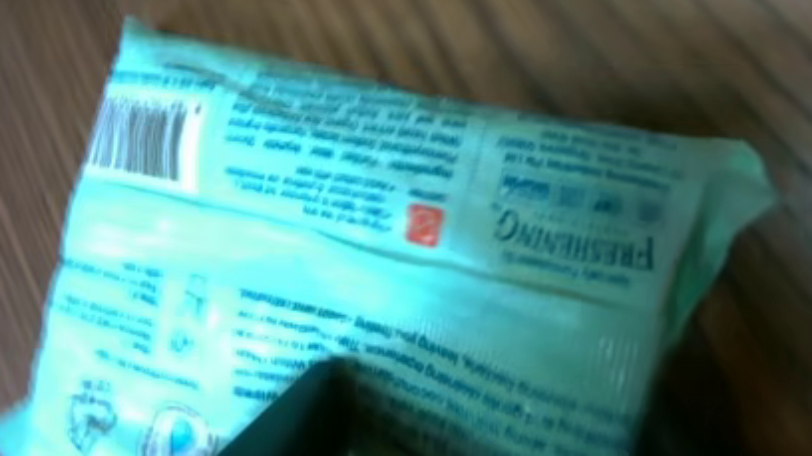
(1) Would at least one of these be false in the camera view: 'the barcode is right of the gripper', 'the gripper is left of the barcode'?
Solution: Yes
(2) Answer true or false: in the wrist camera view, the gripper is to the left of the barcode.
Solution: False
